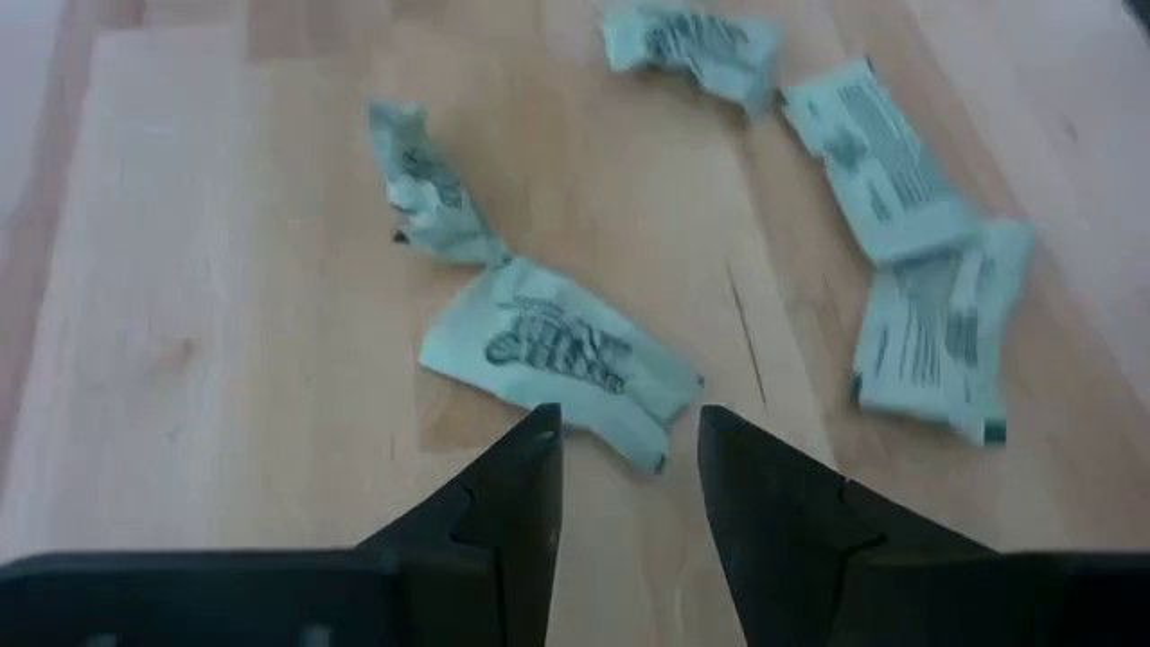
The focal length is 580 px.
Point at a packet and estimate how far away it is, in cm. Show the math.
Location: (672, 38)
Edges: (605, 41), (772, 69)
Span in pixels = sqrt((772 - 605)^2 + (69 - 41)^2) = 169 px
Actual span: about 4.8 cm
Depth = focal length * actual span / span in pixels = 580 * 4.8 / 169 = 16.5 cm
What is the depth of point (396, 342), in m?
0.14
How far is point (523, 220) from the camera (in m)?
0.15
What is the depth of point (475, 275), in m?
0.14
